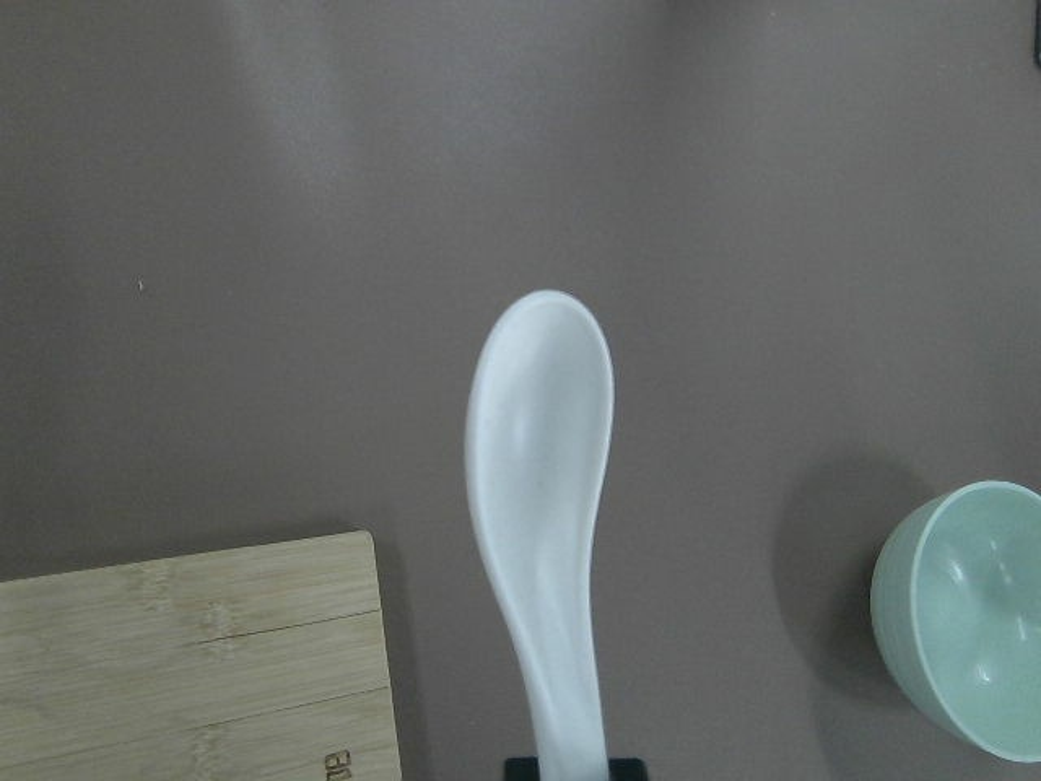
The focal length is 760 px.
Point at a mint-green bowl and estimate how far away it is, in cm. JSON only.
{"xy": [955, 584], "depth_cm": 42.3}
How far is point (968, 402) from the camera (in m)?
0.473
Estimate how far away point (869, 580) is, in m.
0.420
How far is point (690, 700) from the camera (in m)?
0.370
